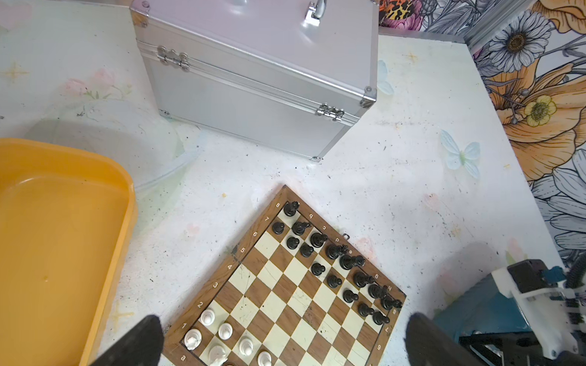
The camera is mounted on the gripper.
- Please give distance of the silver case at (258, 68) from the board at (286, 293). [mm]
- Around 253 mm.
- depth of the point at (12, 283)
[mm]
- Around 254 mm.
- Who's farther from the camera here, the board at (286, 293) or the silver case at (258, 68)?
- The board.
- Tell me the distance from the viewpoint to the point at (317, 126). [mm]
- Around 329 mm.
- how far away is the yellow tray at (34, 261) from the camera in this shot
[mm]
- Around 264 mm.
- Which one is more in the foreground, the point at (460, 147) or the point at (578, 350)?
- The point at (578, 350).
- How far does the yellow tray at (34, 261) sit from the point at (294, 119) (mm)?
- Around 329 mm.
